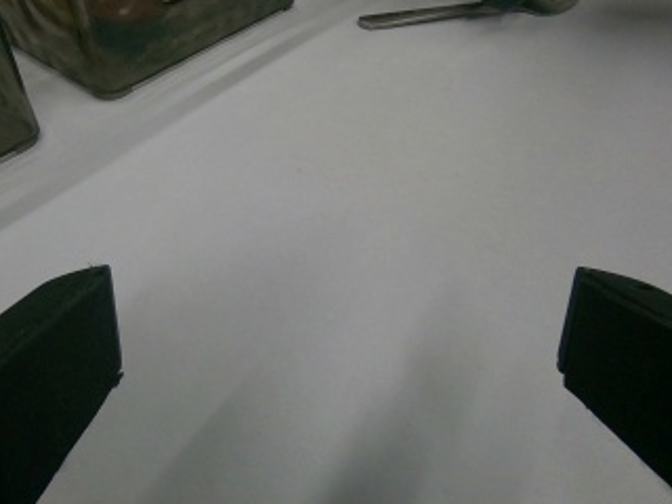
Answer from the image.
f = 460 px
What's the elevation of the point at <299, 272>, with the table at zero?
Its height is 0.0 cm.
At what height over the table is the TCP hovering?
The tips are 3.9 cm up.
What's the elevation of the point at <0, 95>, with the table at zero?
Its height is 2.6 cm.
